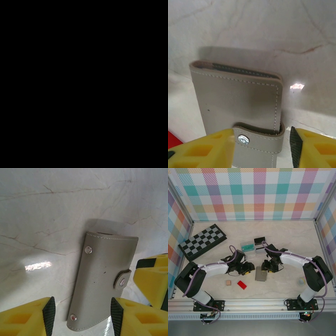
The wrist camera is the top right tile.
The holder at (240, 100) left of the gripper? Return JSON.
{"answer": true}
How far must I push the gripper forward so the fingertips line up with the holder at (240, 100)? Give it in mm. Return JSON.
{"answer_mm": 14}
